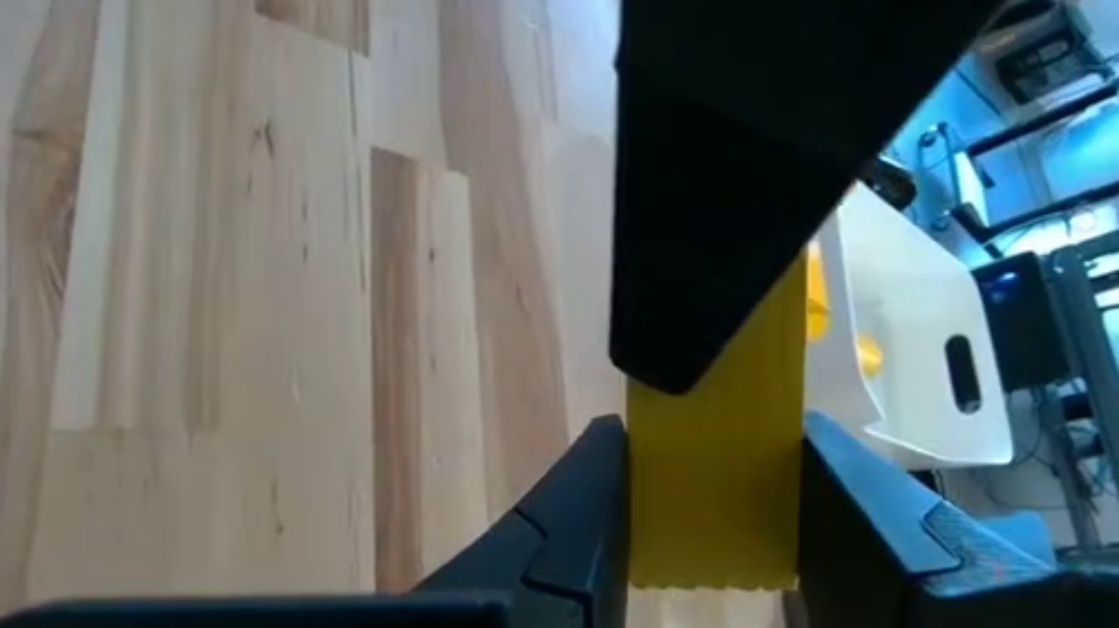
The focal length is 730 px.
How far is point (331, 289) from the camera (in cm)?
24.8
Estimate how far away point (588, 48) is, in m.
0.399
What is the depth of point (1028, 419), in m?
2.994
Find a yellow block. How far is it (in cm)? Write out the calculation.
Position in the image: (718, 436)
Edge pixels: (628, 421), (800, 421)
Size in the image = 800 - 628 = 172 px
Actual size ≈ 2.2 cm
Distance = focal length · actual size / size in the image = 730 · 2.2 / 172 = 9.3 cm
